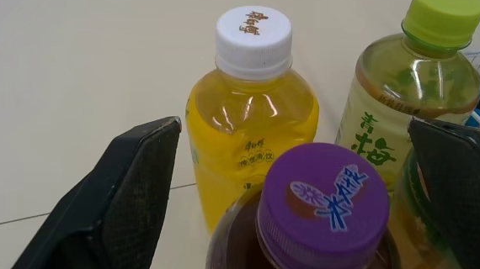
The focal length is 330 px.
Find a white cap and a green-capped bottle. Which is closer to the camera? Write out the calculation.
White cap: at (253, 36), depth ≈ 12.0 cm
Green-capped bottle: at (414, 73), depth ≈ 15.3 cm
Comparison: 12.0 < 15.3
Closer to the camera: white cap
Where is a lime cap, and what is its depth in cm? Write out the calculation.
Position in the image: (445, 14)
Edge pixels: (411, 1), (475, 29)
Size in pixels = √((475 - 411)² + (29 - 1)²) = 70 px
Real size ≈ 2.8 cm
Depth = focal length · real size / size in pixels = 330 · 2.8 / 70 = 13.2 cm
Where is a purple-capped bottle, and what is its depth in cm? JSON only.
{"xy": [306, 235], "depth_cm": 6.6}
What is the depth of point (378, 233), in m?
0.067
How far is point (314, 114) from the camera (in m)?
0.143
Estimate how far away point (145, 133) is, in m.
0.080
